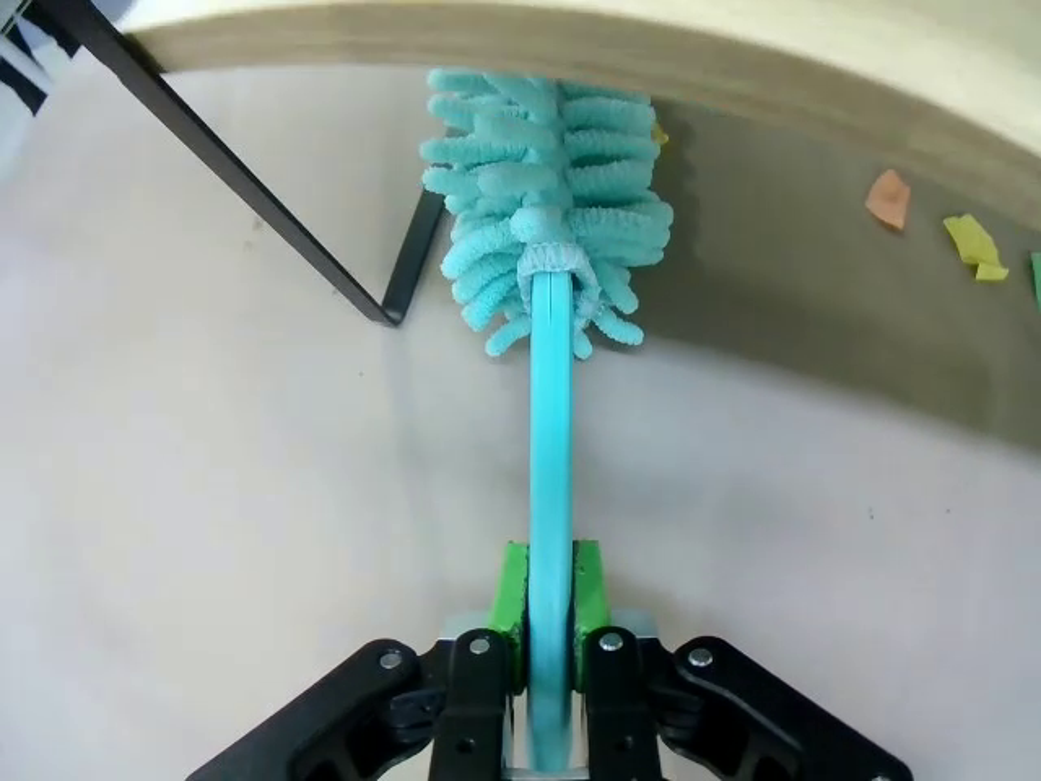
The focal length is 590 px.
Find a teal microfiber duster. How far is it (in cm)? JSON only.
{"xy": [544, 166], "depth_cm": 13.6}
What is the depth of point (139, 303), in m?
0.26
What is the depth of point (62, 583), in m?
0.24
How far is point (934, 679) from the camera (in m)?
0.17
